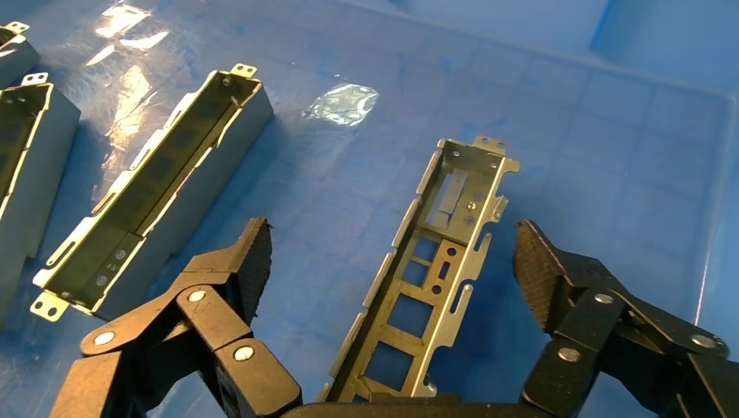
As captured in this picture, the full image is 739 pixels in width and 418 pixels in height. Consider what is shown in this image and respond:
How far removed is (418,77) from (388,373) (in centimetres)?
23.8

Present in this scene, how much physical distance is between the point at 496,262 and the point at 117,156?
0.984 feet

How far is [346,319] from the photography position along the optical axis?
0.249 metres

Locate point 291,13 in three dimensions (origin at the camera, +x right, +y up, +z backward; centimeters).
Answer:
(-7.6, 19.1, -40.1)

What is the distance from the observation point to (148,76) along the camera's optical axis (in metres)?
0.370

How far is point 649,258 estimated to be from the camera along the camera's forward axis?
0.255m

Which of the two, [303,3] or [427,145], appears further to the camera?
[303,3]

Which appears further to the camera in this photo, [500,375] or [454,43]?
[454,43]

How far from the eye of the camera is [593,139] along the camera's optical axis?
11.94 inches

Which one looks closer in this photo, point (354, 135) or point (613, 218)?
point (613, 218)

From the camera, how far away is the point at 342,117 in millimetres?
330

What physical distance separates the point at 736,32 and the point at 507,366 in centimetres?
28.9

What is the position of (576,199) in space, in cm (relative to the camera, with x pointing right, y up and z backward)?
(14.2, 0.6, -27.9)

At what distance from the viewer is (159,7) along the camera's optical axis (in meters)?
0.421

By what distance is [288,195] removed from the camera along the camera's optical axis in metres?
0.296

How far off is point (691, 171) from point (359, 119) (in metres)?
0.242

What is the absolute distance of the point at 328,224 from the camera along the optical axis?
28.2 cm

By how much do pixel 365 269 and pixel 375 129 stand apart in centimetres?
11.7

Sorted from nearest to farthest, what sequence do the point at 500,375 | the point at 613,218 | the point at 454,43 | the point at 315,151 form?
1. the point at 500,375
2. the point at 613,218
3. the point at 315,151
4. the point at 454,43

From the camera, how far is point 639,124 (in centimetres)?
30.7

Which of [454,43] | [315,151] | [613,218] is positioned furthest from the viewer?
[454,43]

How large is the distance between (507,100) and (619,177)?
101 millimetres

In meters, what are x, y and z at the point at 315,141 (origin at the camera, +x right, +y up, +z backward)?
(-0.042, 0.053, -0.320)
